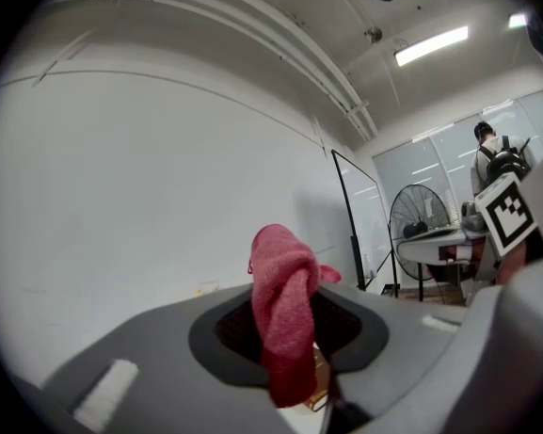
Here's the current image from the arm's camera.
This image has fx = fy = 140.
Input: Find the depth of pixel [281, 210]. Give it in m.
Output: 0.819m.
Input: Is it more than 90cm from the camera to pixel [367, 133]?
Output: Yep.
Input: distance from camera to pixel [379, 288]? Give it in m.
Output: 1.558m.
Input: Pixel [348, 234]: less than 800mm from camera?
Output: Nope.
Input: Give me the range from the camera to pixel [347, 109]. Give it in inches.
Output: 58.8in.
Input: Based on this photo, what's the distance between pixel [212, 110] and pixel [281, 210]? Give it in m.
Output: 0.720m.
